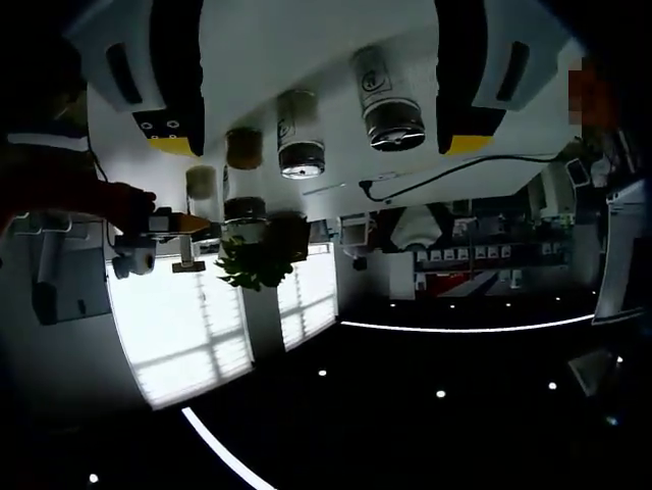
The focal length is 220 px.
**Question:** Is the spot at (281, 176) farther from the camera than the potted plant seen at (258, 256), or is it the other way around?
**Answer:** The potted plant seen at (258, 256), I'd say.

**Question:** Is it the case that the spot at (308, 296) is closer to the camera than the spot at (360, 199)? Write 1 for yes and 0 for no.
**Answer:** 0

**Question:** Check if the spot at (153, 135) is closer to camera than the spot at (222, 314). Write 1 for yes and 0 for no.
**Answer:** 1

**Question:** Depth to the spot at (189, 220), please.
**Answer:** Depth: 26.7cm.

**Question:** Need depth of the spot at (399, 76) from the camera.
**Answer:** That's 11.5cm.

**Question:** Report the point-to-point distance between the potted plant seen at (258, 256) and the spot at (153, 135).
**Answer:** Around 96.3cm.

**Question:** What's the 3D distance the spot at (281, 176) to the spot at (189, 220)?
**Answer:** I'd say 25.5cm.

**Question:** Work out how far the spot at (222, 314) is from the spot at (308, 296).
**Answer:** About 179.2cm.

